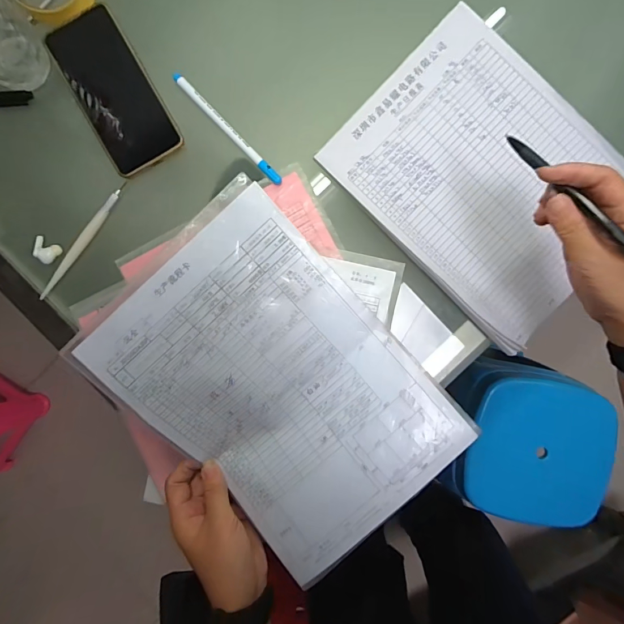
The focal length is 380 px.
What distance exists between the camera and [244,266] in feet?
1.059

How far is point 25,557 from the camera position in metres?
1.303

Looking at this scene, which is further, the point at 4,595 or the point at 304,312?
the point at 4,595

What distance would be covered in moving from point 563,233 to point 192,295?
29.6 centimetres

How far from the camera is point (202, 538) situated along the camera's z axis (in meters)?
0.324

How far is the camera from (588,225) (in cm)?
27.4

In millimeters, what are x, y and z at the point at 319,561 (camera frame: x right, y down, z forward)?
(6, 223, 337)

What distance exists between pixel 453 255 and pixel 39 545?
1.696m

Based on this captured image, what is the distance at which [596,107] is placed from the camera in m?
0.478

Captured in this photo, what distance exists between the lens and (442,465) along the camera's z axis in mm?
335

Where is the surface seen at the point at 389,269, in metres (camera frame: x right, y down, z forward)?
(0.081, -0.045, 0.395)

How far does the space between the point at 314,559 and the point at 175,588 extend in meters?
0.122

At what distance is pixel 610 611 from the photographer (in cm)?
85.2

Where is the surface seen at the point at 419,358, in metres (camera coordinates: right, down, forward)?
(0.115, 0.050, 0.403)

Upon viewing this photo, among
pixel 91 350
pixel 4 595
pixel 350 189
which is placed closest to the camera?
pixel 91 350

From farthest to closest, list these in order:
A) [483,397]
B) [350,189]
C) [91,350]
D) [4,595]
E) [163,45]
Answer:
[4,595]
[483,397]
[163,45]
[350,189]
[91,350]

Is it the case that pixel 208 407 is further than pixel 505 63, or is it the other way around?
pixel 505 63

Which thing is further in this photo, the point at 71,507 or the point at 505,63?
the point at 71,507

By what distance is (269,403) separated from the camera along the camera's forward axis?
0.349 meters

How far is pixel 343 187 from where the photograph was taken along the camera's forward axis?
384 millimetres

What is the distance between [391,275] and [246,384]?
0.604 feet

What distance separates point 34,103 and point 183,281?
0.282 metres

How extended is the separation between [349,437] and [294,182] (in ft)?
0.851
